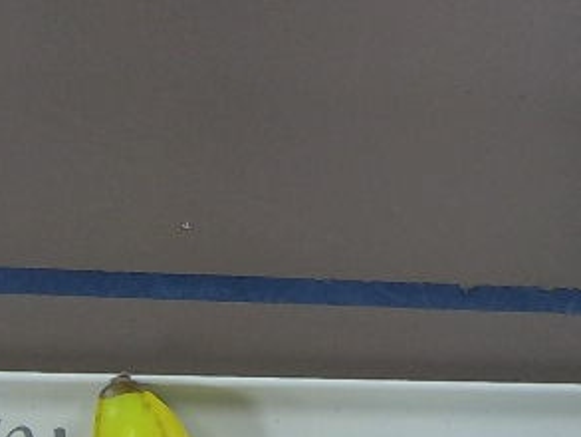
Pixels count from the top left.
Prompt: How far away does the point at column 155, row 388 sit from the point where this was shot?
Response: 34cm

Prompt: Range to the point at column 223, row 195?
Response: 36cm

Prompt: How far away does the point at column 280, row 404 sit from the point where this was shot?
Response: 34cm

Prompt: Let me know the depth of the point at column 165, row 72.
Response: 36cm

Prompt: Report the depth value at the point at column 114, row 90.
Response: 36cm

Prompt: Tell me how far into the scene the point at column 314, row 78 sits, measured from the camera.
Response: 37cm

